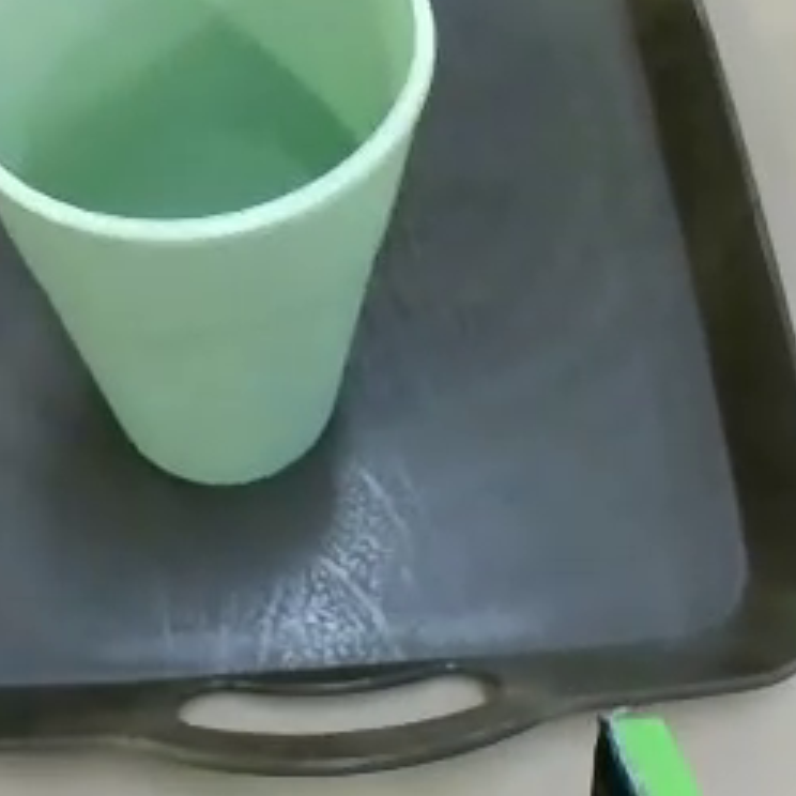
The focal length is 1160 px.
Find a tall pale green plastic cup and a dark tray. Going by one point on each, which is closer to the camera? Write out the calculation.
Tall pale green plastic cup: at (184, 56), depth ≈ 25.5 cm
Dark tray: at (563, 505), depth ≈ 33.8 cm
Depths: 25.5 < 33.8
Closer to the camera: tall pale green plastic cup
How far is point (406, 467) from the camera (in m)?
0.339
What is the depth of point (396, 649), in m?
0.317
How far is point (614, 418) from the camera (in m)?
0.350
